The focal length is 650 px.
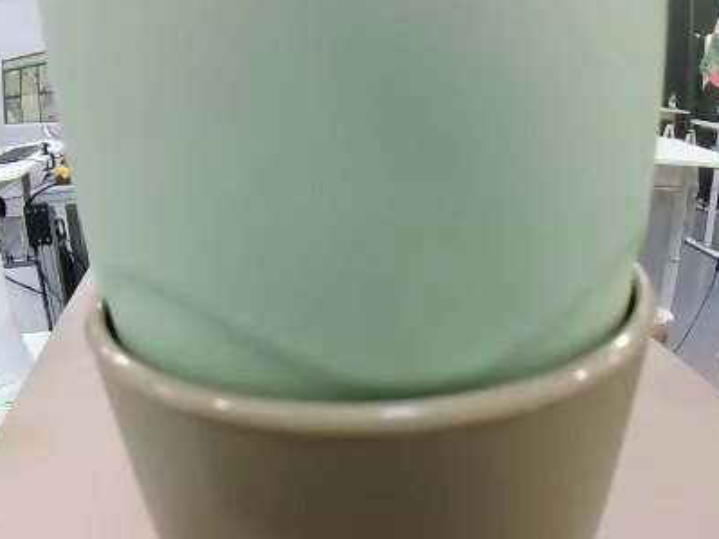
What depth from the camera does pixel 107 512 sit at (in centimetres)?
36.5

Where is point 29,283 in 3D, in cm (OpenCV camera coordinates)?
(-130.6, 3.6, 234.0)

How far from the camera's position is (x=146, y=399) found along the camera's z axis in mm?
66

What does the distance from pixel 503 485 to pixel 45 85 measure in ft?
10.922

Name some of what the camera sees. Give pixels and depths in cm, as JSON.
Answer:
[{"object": "tan cup", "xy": [373, 511], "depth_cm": 6.3}, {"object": "framed sheet", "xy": [27, 85], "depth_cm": 292.5}]

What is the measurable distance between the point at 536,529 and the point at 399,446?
25 mm

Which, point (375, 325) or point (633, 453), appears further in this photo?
point (633, 453)

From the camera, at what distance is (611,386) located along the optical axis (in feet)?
0.222

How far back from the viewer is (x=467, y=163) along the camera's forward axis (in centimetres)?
5.6

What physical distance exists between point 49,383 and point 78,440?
11.0cm

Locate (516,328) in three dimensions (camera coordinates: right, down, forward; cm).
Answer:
(1.6, 0.6, 6.3)

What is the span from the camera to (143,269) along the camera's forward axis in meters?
0.065

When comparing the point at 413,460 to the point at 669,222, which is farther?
the point at 669,222

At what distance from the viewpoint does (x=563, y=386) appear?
0.205ft

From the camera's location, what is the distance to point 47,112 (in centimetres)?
287.7

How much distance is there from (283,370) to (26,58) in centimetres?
347.9

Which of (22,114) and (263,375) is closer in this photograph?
(263,375)

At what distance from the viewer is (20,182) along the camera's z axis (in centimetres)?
219.1
